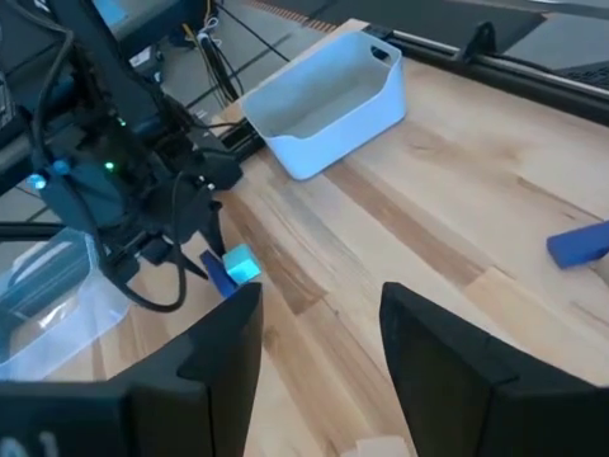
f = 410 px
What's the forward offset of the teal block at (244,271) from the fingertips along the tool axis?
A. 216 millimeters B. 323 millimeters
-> B
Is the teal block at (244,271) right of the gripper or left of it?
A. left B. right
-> A
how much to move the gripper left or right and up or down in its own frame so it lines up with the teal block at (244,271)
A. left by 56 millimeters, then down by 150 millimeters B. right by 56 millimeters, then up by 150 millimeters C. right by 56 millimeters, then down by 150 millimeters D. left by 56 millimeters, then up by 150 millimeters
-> A
